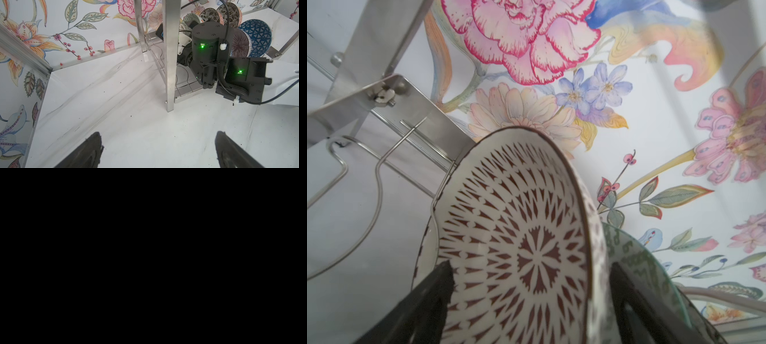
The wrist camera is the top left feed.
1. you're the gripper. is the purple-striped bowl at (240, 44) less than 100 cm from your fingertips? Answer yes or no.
yes
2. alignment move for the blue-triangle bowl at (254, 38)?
right by 30.5 cm, up by 1.5 cm
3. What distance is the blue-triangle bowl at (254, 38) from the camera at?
36.3 cm
